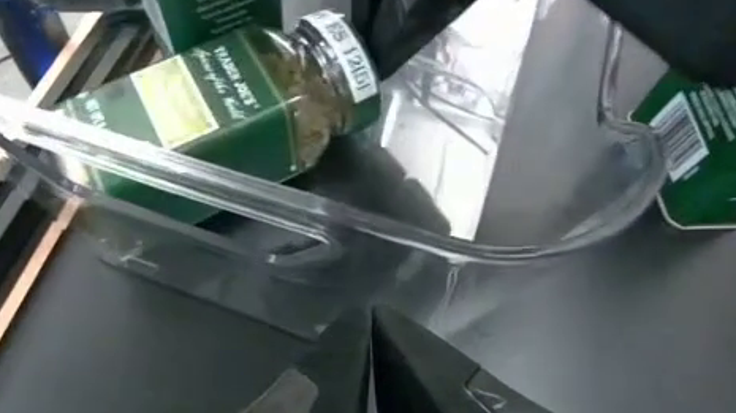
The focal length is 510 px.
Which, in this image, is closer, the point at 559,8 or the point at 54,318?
the point at 54,318

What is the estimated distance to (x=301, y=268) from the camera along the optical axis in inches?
7.09

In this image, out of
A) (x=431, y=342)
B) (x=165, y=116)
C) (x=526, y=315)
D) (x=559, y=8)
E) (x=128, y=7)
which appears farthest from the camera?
(x=559, y=8)

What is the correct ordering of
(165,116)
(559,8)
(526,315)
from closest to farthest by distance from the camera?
1. (165,116)
2. (526,315)
3. (559,8)

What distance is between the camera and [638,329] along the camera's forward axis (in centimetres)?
18.4

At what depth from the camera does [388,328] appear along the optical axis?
0.292 feet

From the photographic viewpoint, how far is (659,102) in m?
0.215

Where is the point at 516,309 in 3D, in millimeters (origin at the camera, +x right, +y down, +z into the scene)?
(52, 36, 184)

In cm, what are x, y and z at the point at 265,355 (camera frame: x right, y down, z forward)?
(-3.5, 5.0, 16.7)

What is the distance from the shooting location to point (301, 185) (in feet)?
0.657

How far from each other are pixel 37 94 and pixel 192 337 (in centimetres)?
11.8

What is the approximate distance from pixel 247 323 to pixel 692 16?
144 millimetres

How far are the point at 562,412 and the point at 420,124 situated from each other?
12.0 centimetres

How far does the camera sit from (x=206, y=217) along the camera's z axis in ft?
0.577

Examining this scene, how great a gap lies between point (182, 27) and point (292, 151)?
54 millimetres

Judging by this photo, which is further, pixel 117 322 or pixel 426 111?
pixel 426 111

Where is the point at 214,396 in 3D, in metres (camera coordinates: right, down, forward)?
(-0.050, 0.061, 0.158)

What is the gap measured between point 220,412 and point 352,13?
0.448ft

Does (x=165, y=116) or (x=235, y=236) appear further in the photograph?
(x=235, y=236)

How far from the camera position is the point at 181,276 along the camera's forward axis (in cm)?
17.7

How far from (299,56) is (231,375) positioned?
107mm

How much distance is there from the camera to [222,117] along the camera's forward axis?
0.155 meters

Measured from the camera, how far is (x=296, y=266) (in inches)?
7.08
